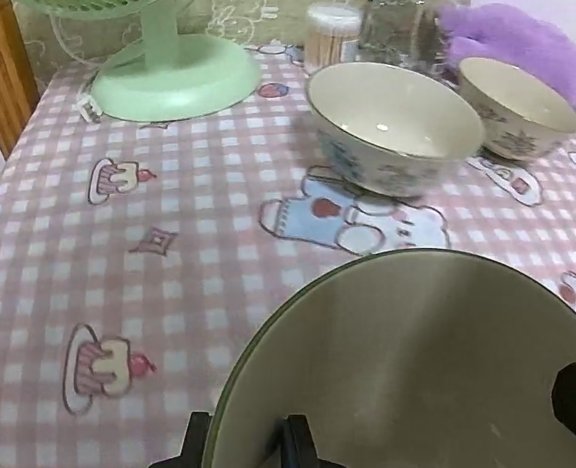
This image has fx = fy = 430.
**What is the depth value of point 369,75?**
0.326 metres

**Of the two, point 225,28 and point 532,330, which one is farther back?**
point 225,28

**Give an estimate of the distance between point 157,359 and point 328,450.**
0.122 metres

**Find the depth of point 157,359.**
0.219 metres

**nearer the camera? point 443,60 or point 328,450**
point 328,450

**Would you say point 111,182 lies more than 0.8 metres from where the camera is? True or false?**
false

